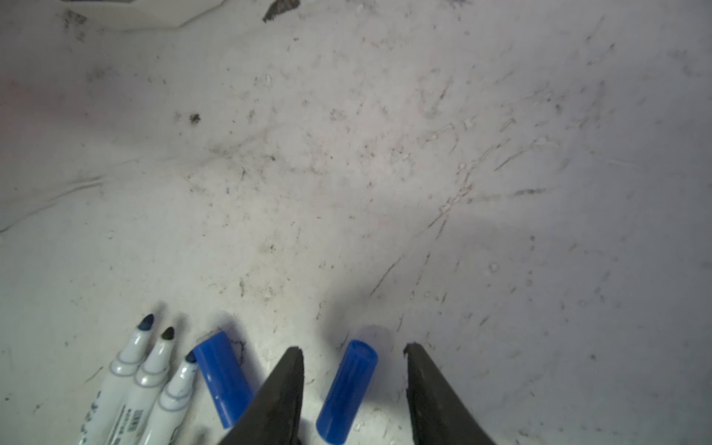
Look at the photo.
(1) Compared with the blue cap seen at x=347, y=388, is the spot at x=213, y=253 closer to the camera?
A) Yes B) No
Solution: B
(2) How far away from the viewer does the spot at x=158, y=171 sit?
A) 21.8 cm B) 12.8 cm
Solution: B
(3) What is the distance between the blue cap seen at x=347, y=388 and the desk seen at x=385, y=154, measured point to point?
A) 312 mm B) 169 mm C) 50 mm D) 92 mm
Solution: D
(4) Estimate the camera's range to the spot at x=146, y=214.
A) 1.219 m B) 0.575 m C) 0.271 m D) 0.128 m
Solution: D
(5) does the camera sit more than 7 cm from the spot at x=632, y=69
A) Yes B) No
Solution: A
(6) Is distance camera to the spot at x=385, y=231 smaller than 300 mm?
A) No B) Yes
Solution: B
